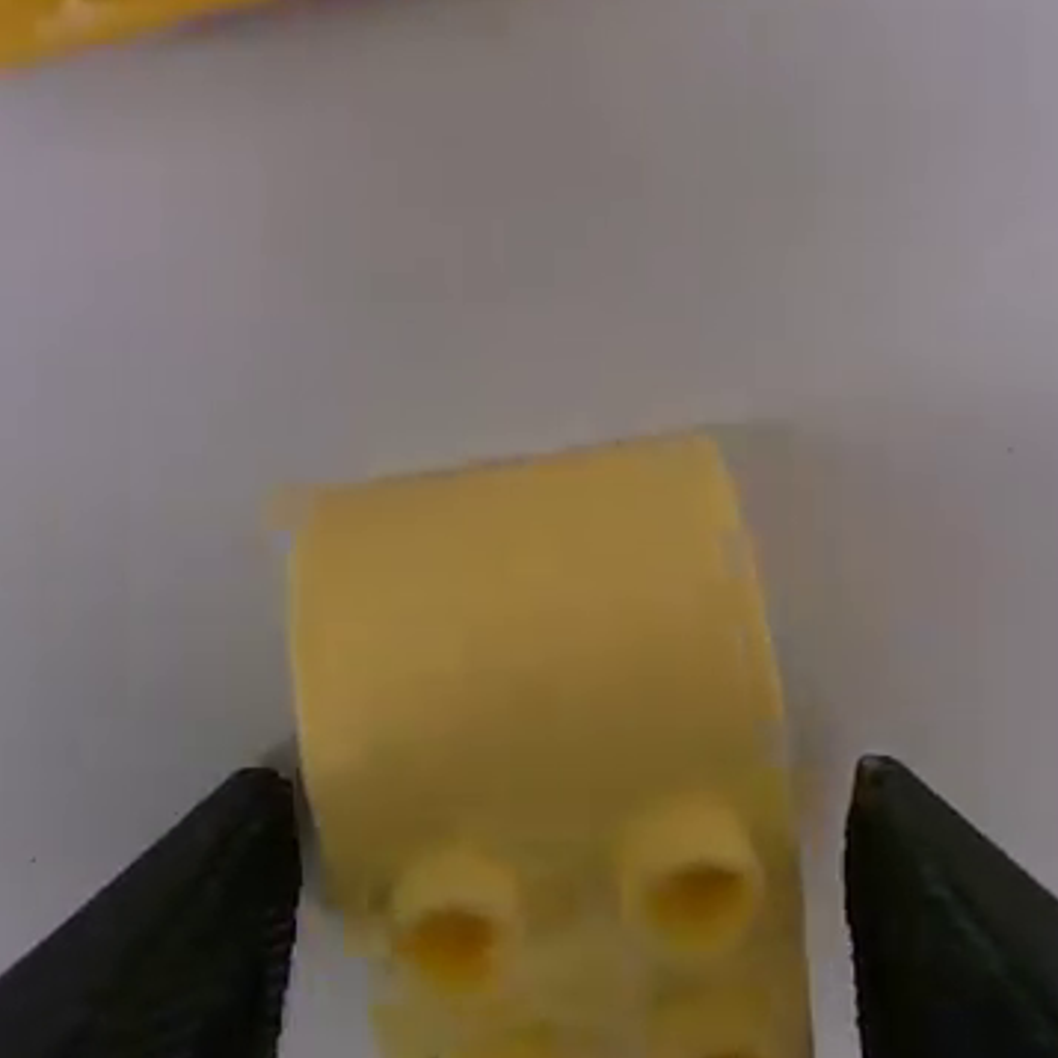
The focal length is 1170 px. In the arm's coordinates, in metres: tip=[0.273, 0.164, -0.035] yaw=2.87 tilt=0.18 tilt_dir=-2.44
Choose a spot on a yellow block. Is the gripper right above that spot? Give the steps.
Yellow block: at (543, 638)
Where the gripper would land: (568, 828)
Offset right in the picture ≈ -0.002 m
Offset up in the picture ≈ 0.023 m
Picture right, in the arm's axes = (cos(yaw), sin(yaw)) = (cos(2.87), sin(2.87)) = (-0.963, 0.268)
Picture up, in the arm's axes = (-sin(yaw), cos(yaw)) = (-0.268, -0.963)
Move = offset right × picture right + offset up × picture up = -0.002 × (-0.963, 0.268) + 0.023 × (-0.268, -0.963) = (-0.004, -0.023) m
New position = tip + move = (0.273, 0.164) + (-0.004, -0.023) = (0.269, 0.141) m
Length of the move = √((-0.004)² + (-0.023)²) = 0.023 m
Lined up (within 0.02 m)? 0.023 ≥ 0.02, so no
